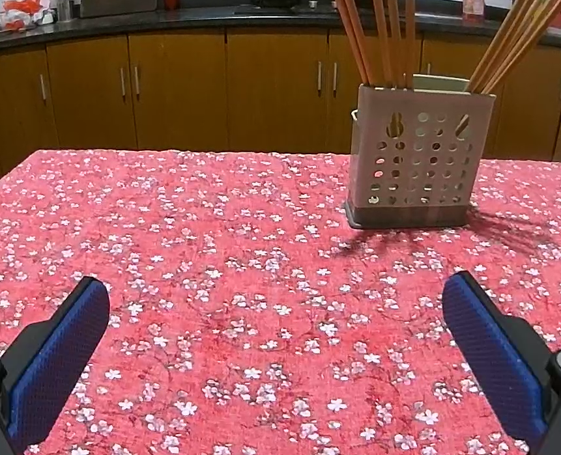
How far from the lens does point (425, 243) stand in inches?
14.77

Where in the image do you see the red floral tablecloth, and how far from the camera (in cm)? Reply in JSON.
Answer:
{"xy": [252, 280], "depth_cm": 33.2}

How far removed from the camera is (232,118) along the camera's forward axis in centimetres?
151.3

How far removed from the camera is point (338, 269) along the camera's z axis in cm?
34.6

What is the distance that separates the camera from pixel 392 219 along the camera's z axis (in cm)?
39.7

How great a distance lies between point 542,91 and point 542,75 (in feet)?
0.247

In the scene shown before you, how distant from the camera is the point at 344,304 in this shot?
309mm

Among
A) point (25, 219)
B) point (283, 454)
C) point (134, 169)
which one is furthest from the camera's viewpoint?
point (134, 169)

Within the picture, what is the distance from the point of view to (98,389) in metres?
0.228

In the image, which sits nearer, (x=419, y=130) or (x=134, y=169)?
(x=419, y=130)

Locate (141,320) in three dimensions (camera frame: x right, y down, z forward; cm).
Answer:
(-10.3, 7.3, 28.5)

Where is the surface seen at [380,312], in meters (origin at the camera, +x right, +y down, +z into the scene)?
(0.077, 0.067, 0.300)

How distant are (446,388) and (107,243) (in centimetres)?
31.8

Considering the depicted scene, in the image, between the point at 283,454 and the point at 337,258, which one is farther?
the point at 337,258

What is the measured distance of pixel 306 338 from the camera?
280 mm

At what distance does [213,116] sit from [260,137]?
0.205 meters

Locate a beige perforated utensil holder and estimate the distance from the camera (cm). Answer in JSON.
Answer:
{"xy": [418, 157], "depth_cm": 36.0}

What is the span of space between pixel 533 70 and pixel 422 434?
5.886 ft

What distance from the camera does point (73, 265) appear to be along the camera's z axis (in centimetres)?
33.1
